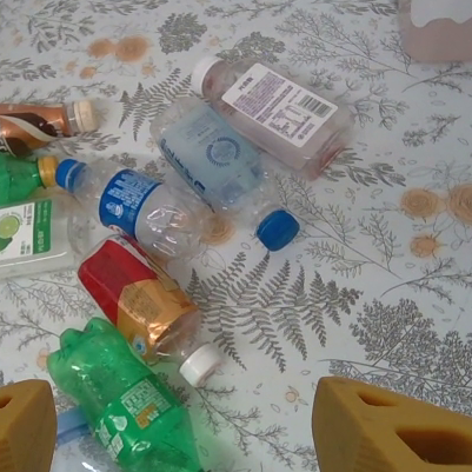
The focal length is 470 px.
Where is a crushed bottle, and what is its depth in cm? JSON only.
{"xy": [217, 165], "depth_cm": 38.5}
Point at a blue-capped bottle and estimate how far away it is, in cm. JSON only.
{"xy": [139, 205], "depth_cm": 38.1}
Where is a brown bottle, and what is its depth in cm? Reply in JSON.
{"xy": [5, 132], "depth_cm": 46.3}
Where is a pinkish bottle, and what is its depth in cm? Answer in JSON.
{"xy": [274, 105], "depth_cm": 41.2}
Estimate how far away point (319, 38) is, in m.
0.483
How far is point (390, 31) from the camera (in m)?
0.467
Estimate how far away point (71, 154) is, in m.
0.493
